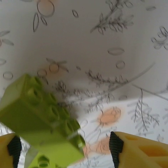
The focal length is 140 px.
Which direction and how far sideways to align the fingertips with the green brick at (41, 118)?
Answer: Left: 1.3 cm.
